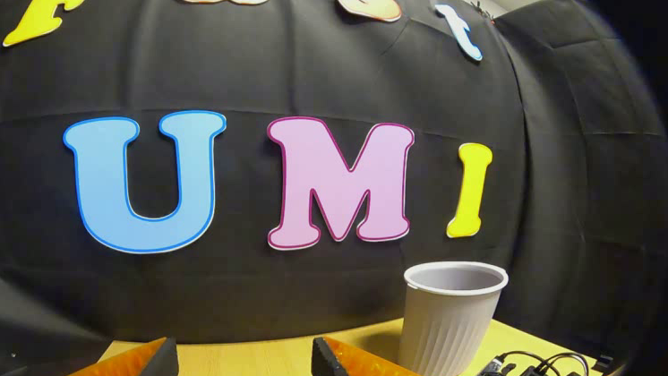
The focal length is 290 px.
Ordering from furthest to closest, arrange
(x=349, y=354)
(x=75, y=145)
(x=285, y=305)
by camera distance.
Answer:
(x=285, y=305) > (x=75, y=145) > (x=349, y=354)

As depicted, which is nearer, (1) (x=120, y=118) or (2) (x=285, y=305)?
(1) (x=120, y=118)

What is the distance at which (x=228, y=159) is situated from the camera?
50.5 cm

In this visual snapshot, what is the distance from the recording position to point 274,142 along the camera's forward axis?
537 millimetres

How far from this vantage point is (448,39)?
0.690m

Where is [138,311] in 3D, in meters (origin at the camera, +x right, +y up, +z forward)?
(-0.408, -0.310, 0.458)

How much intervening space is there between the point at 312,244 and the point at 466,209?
475 millimetres

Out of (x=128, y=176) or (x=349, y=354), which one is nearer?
(x=349, y=354)

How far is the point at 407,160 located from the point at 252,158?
1.170ft

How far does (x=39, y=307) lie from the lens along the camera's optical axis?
1.099ft

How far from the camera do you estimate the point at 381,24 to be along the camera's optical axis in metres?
0.612

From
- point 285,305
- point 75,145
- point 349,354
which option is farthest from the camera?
point 285,305

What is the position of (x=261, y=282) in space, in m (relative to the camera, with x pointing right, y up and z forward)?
(-0.145, -0.228, 0.562)

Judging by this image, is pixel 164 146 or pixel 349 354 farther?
pixel 164 146

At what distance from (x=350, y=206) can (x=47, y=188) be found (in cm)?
64.0

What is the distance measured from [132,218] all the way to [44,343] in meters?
0.501

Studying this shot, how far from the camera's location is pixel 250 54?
49.4cm

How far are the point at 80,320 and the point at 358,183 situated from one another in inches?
29.24

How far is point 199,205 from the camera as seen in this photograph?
0.481 metres

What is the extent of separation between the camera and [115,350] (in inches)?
16.57

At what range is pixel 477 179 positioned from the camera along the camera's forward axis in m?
0.774

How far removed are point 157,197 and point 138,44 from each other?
0.358 m

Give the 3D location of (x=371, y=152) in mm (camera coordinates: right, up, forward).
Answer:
(84, 87, 620)
